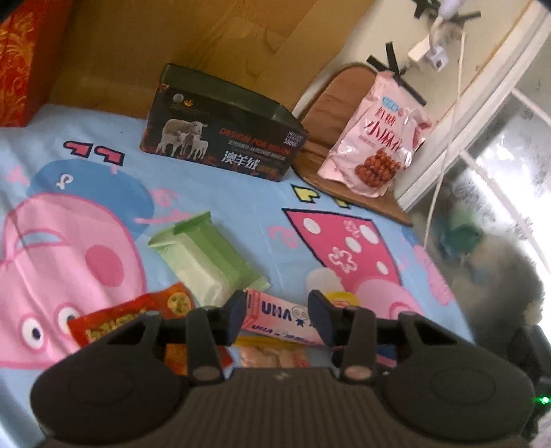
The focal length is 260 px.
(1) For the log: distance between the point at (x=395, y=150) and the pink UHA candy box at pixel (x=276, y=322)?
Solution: 39.5 cm
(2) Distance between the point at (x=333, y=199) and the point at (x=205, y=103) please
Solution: Best guess: 25.1 cm.
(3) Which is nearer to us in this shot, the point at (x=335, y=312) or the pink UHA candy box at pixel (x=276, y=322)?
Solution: Closer: the point at (x=335, y=312)
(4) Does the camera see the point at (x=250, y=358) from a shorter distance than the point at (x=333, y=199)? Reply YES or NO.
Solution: YES
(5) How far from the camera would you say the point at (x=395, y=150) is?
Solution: Estimated at 42.1 cm.
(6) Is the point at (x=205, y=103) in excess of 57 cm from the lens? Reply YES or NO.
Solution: NO
